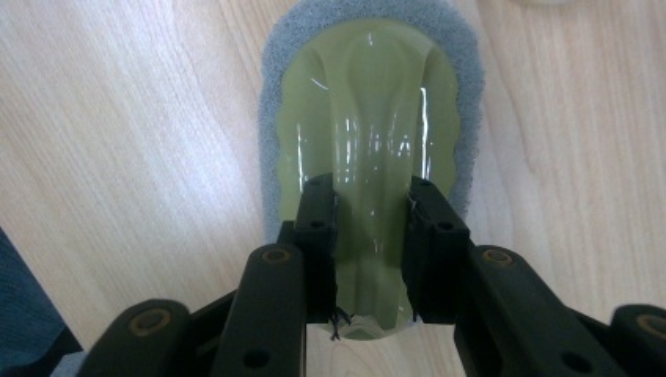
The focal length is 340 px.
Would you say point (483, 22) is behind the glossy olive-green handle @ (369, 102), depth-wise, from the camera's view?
yes
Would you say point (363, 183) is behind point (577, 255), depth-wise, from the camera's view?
no
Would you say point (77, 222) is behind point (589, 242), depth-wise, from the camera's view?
no
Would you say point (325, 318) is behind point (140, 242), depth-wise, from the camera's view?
no
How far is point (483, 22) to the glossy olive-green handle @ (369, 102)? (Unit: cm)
About 10.5 centimetres, straight-line.
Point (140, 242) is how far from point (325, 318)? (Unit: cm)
Estimated: 12.9 centimetres.
